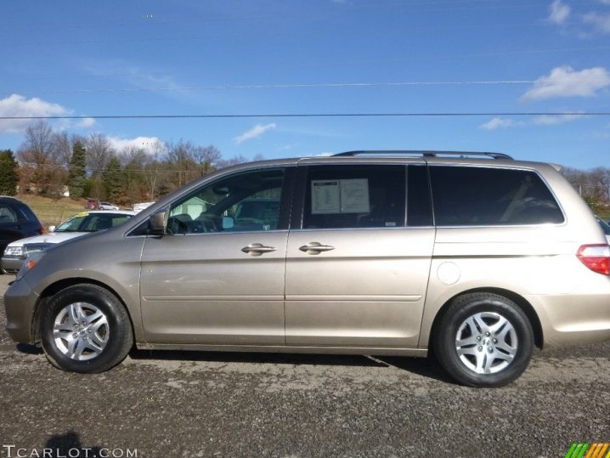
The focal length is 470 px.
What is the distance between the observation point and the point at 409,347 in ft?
12.4

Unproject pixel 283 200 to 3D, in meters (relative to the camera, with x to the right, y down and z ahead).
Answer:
(-0.18, -0.25, 4.01)

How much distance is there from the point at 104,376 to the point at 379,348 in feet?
7.57

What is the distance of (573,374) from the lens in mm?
4063

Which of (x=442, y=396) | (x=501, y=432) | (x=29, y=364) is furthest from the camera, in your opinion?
(x=29, y=364)

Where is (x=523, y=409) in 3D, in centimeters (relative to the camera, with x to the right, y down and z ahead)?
(158, 130, 337)

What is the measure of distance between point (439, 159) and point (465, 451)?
234 cm

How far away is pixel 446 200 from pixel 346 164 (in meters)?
0.90

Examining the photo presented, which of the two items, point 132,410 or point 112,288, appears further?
point 112,288

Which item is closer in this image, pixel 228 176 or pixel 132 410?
pixel 132 410

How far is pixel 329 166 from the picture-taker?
4.09 meters

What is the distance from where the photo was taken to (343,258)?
147 inches

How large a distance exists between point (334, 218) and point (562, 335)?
6.60 ft

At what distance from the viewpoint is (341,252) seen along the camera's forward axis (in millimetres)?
3746

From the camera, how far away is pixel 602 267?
12.0ft

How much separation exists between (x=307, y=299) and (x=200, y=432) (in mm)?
1249

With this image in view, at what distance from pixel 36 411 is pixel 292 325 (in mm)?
1907

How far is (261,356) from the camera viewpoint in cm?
451

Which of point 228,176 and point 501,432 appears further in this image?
point 228,176

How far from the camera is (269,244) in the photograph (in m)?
3.84

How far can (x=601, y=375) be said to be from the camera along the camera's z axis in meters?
4.05

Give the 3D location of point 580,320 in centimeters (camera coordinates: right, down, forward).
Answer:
(215, 72, 364)

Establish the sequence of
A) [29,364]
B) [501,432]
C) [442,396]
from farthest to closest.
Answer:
[29,364] → [442,396] → [501,432]
